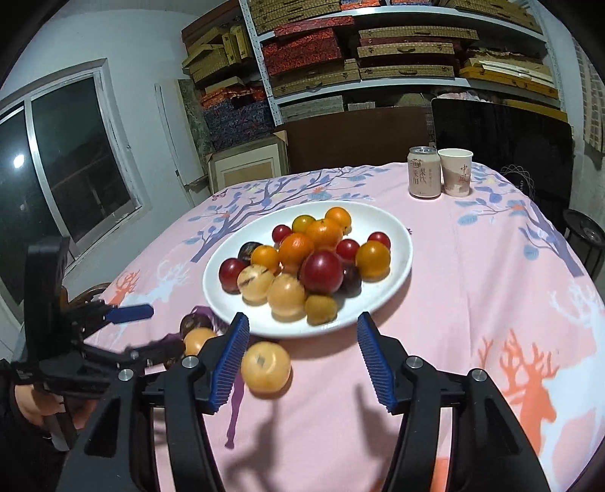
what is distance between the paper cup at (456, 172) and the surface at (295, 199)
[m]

I'd say 0.345 meters.

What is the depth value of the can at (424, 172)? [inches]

I'd estimate 14.0 inches.

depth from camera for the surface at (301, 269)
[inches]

It's about 8.6 inches away.

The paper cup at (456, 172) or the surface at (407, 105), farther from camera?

The surface at (407, 105) lies farther out.

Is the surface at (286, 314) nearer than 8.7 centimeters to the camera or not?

no

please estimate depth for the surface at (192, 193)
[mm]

Looks like 1508 millimeters.

